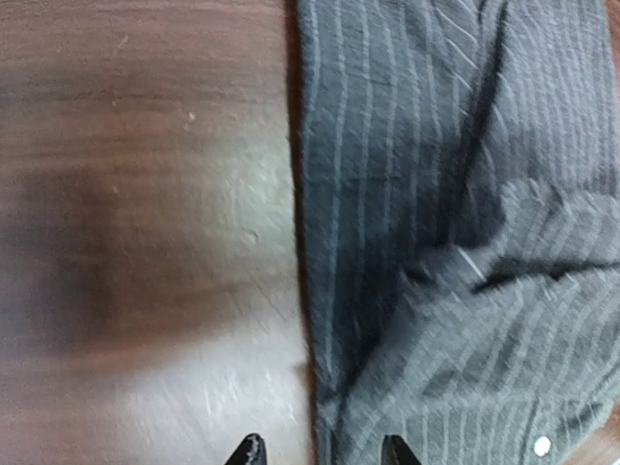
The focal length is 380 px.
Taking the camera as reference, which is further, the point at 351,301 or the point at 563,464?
the point at 563,464

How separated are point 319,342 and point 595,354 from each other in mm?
125

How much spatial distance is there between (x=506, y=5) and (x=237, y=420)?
238 mm

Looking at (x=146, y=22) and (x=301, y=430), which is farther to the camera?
(x=301, y=430)

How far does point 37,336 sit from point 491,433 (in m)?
0.216

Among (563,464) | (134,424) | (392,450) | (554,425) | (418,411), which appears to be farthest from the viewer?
(563,464)

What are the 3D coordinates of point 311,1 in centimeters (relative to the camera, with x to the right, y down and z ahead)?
(0.0, -8.8, 12.8)

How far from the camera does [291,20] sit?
13.6cm

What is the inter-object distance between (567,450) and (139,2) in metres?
0.336

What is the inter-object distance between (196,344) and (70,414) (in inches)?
2.38

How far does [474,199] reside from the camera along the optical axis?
14.7 cm

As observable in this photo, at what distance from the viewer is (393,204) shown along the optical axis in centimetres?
14.6

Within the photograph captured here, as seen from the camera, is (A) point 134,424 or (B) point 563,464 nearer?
(A) point 134,424

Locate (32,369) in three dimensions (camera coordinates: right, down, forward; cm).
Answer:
(-10.5, 4.9, 11.0)

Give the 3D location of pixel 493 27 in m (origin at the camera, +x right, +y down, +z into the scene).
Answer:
(0.091, -0.104, 0.158)

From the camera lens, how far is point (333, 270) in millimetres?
140

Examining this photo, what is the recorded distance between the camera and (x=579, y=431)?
18.6 centimetres

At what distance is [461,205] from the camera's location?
153 millimetres

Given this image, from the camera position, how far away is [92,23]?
111 mm

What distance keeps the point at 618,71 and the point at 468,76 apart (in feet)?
0.686

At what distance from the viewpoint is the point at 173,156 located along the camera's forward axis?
0.126 m

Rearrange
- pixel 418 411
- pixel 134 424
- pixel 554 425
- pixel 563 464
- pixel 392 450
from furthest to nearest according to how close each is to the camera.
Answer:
pixel 563 464 > pixel 554 425 > pixel 418 411 > pixel 134 424 > pixel 392 450

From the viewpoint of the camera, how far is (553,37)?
170 mm
